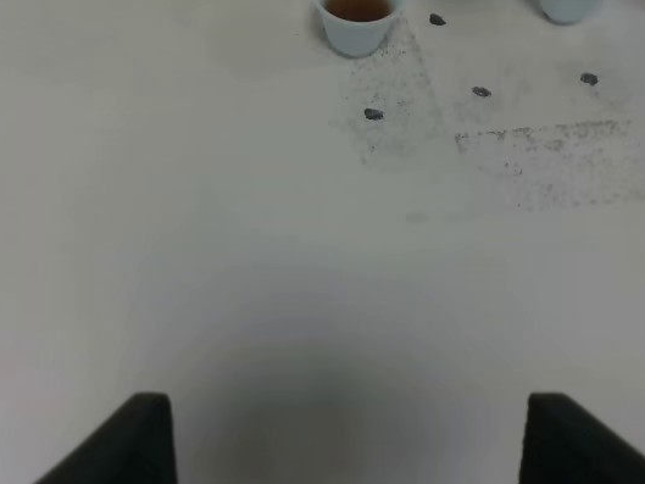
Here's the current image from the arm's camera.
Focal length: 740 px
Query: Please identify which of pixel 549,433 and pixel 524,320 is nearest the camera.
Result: pixel 549,433
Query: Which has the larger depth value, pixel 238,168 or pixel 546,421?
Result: pixel 238,168
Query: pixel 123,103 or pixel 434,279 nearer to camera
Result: pixel 434,279
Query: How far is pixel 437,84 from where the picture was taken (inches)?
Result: 17.8
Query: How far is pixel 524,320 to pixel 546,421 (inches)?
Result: 10.6
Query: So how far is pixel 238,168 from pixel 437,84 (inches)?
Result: 5.3
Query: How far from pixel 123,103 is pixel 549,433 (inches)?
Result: 14.9
